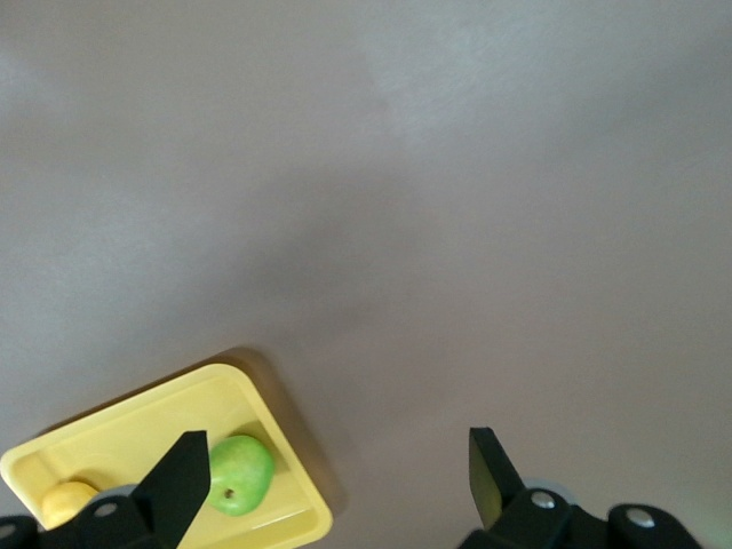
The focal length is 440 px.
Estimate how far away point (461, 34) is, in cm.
39.8
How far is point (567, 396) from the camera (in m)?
0.511
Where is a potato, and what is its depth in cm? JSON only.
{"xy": [64, 502], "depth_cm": 51.7}
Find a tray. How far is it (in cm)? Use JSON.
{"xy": [137, 430], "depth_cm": 52.9}
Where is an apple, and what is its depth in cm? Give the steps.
Position in the image: (238, 476)
Edges: (239, 516), (243, 435)
Apparent size = √((243 − 239)² + (516 − 435)²) = 81 px
True size ≈ 8.5 cm
Depth = focal length × true size ÷ apparent size = 440 × 8.5 ÷ 81 = 46.2 cm
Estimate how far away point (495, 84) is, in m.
0.410
